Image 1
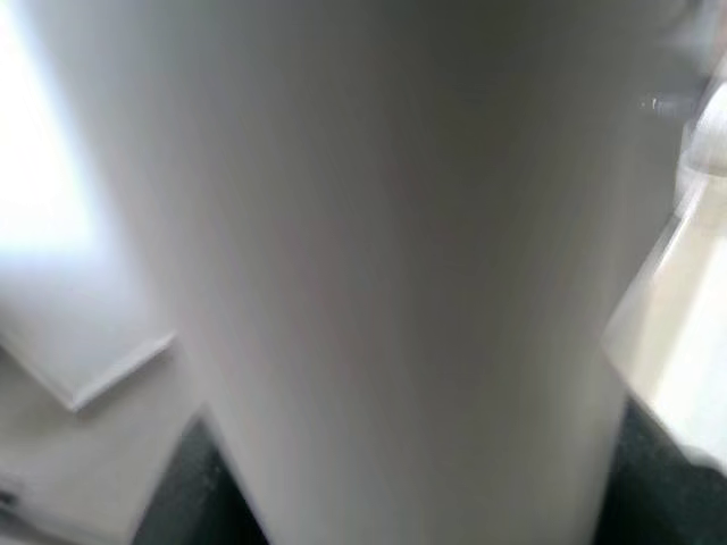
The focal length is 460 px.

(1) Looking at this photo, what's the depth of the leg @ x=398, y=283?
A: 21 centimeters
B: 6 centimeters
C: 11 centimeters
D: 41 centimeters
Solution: B
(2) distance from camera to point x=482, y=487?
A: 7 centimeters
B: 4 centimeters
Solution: A
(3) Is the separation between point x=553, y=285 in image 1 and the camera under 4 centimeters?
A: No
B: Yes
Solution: A
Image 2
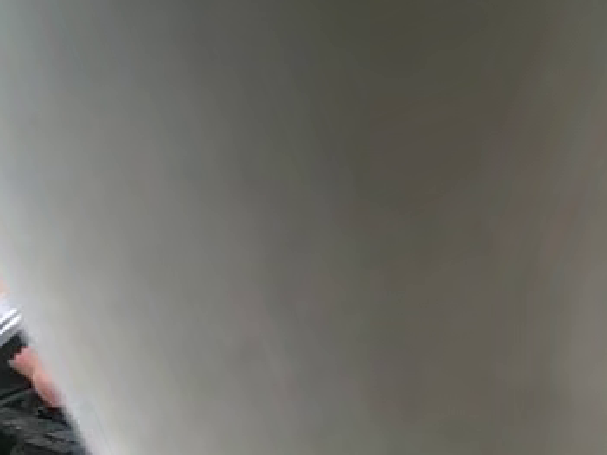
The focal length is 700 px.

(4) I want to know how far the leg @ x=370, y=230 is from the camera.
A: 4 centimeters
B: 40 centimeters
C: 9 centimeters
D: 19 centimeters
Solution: A
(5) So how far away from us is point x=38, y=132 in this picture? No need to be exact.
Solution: 5 centimeters
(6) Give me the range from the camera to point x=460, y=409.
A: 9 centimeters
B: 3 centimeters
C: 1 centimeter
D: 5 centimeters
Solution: D
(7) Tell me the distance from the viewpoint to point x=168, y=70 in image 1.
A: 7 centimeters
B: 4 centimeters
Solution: A
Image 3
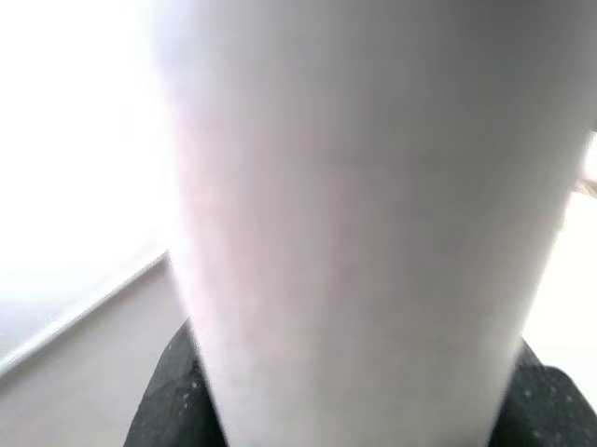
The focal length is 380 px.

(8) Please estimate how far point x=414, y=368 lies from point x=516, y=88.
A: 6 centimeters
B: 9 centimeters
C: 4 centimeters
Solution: C
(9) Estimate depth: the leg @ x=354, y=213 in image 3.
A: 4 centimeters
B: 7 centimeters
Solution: A
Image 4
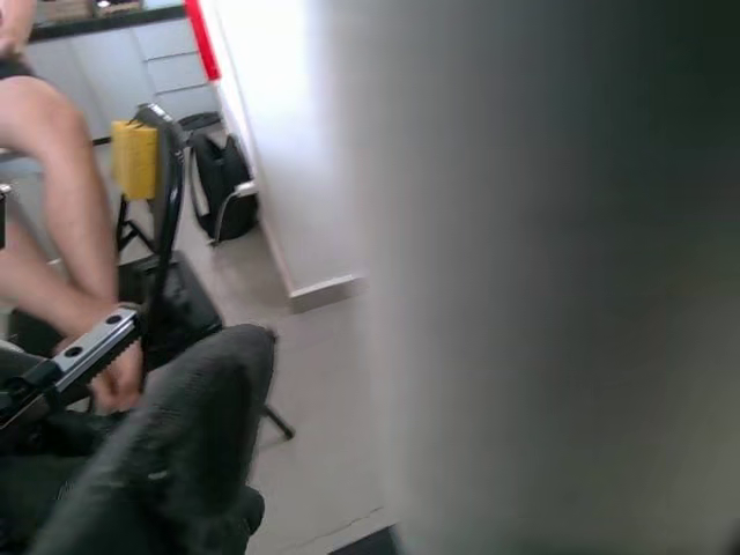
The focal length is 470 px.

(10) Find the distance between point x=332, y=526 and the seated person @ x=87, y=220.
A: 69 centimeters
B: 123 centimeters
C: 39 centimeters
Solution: A
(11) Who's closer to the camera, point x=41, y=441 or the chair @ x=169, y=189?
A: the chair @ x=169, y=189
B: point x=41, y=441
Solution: B
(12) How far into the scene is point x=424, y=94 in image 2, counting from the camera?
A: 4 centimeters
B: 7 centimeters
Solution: A
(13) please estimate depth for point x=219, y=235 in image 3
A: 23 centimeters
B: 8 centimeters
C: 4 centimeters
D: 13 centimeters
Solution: C
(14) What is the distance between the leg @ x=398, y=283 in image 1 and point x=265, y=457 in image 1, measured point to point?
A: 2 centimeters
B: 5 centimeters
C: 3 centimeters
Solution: B
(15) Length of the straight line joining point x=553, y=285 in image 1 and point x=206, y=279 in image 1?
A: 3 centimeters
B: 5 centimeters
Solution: B
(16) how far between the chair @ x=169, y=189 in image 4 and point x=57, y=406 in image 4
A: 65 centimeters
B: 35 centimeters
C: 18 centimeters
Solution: A
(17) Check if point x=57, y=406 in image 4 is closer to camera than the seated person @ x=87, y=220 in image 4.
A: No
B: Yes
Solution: B
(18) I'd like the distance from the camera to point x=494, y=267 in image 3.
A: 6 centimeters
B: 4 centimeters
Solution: B
